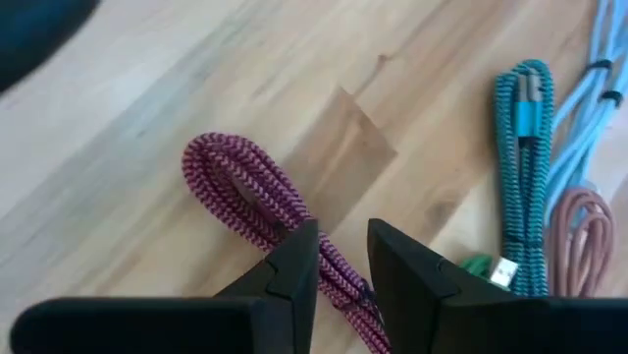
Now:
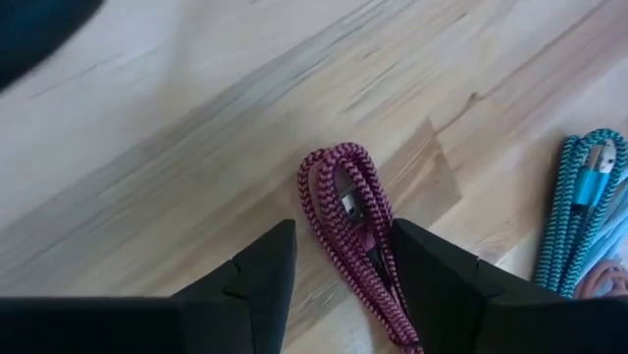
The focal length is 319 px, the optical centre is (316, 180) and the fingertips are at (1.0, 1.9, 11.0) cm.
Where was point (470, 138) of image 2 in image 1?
[390, 96]
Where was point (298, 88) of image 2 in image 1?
[205, 83]
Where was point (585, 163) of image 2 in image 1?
[515, 96]
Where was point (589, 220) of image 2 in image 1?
[535, 150]
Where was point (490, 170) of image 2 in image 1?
[422, 122]
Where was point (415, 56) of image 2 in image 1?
[311, 35]
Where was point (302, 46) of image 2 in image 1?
[196, 50]
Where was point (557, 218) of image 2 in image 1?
[505, 155]
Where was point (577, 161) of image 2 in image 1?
[505, 96]
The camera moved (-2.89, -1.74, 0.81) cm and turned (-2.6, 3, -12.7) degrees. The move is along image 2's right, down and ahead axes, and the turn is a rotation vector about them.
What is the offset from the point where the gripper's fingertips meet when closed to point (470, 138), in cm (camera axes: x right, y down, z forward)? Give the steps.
In image 1: (390, 96)
Lens distortion: small
With the camera's turn undone = (390, 96) rotated by (2.6, -3, 12.7) degrees = (392, 98)
Disparity in x = 392 − 470 = -78 px
Pixels from centre = 392 − 316 = 76 px
Depth = (focal length × move right − pixels from centre × move ahead) / disparity = (319 × (-2.89) − 76 × 0.81) / (-78) = (-921.91 − 61.56) / (-78) = -983.47 / (-78) = 12.6 cm
Right of the camera = (x − centre x) × depth / focal length = (470 − 316) × 12.6 / 319 = 6.1 cm
Down from the camera = (y − centre y) × depth / focal length = (138 − 180) × 12.6 / 319 = -1.7 cm
From the fingertips = (right, down, depth) − fingertips = (6.1, -1.7, 12.6) − (1.0, 1.9, 11.0) = (5.1, -3.6, 1.6) cm
Between the fingers? no
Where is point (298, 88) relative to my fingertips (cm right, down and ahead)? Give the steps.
In image 1: (205, 83)
Lens distortion: small
With the camera's turn undone = (205, 83) rotated by (2.6, -3, 12.7) degrees = (211, 40)
Disparity in x = 211 − 298 = -87 px
Pixels from centre = 211 − 316 = -105 px
Depth = (focal length × move right − pixels from centre × move ahead) / disparity = (319 × (-2.89) − (-105) × 0.81) / (-87) = (-921.91 − (-85.05)) / (-87) = -836.86 / (-87) = 9.6 cm
Right of the camera = (x − centre x) × depth / focal length = (298 − 316) × 9.6 / 319 = -0.5 cm
Down from the camera = (y − centre y) × depth / focal length = (88 − 180) × 9.6 / 319 = -2.8 cm
From the fingertips = (right, down, depth) − fingertips = (-0.5, -2.8, 9.6) − (1.0, 1.9, 11.0) = (-1.5, -4.7, -1.4) cm
Between the fingers? no
